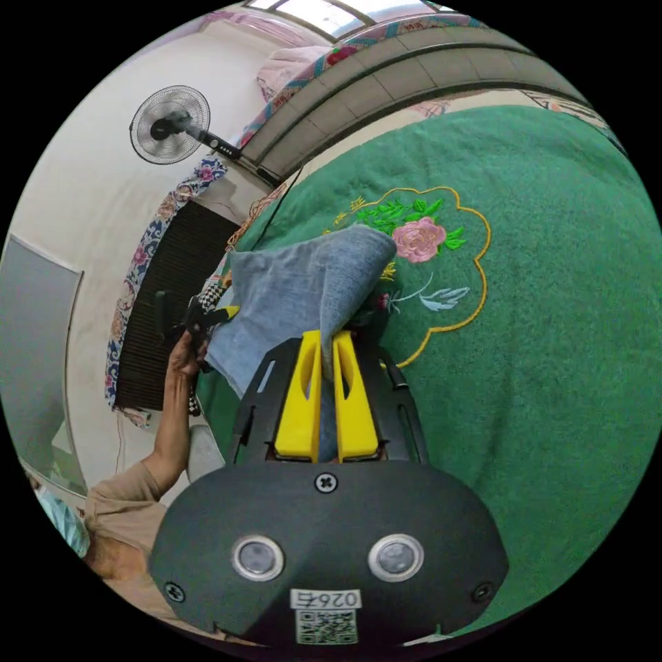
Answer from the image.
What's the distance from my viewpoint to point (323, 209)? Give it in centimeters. 41.8 centimeters
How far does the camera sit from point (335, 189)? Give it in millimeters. 390 millimeters
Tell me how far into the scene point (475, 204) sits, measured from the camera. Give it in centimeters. 16.4 centimeters
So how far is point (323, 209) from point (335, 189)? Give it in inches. 2.2 inches
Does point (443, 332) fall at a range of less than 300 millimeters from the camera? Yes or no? yes
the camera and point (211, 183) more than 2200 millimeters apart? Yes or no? no
